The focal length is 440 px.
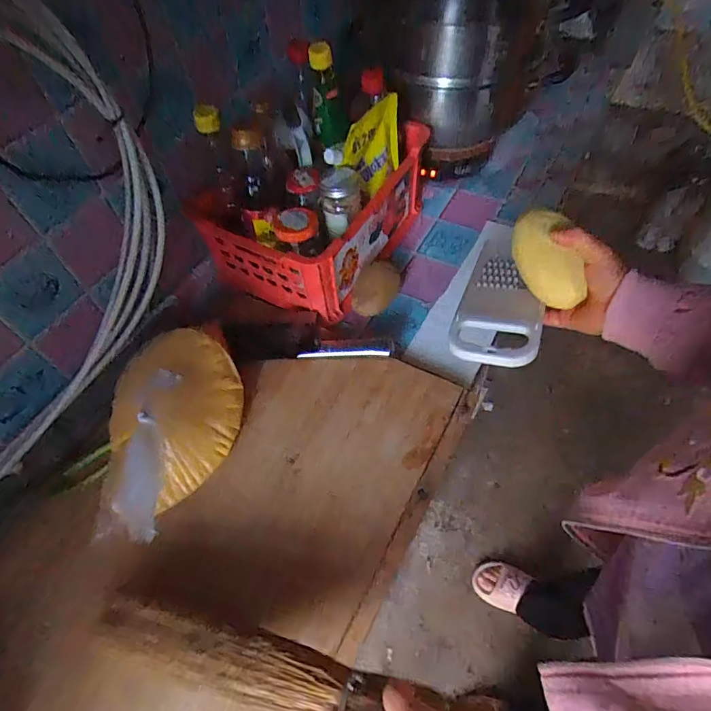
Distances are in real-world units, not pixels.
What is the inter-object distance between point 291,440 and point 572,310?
40.0cm

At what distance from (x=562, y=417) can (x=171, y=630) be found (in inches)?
52.92

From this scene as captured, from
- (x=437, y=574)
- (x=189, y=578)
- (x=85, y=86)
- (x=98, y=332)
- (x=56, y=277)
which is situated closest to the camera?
(x=85, y=86)

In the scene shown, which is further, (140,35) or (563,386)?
(563,386)

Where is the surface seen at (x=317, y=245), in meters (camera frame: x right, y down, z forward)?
(-0.063, -0.181, 0.725)

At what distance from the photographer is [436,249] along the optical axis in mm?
876

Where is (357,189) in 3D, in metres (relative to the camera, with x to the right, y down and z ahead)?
(0.003, -0.271, 0.716)

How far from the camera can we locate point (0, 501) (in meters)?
0.58

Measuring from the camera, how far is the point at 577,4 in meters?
0.67

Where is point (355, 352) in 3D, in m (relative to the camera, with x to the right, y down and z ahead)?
(-0.001, -0.005, 0.678)

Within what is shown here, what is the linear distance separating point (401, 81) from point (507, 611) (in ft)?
4.33

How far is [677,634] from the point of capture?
0.23 metres

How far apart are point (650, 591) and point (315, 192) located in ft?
2.10

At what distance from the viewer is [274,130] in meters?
0.70

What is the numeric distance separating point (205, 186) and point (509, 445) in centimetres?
123.8

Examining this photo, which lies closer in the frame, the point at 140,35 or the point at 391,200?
the point at 140,35

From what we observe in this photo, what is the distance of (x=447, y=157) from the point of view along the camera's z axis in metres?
0.96

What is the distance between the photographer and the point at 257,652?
0.41 meters

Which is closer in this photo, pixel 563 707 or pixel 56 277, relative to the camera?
pixel 563 707

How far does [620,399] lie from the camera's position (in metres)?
1.42

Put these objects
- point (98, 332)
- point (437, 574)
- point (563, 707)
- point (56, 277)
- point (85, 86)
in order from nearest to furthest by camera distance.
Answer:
point (563, 707) → point (85, 86) → point (56, 277) → point (98, 332) → point (437, 574)

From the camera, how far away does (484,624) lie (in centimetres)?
119.5

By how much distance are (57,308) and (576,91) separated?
97.0cm
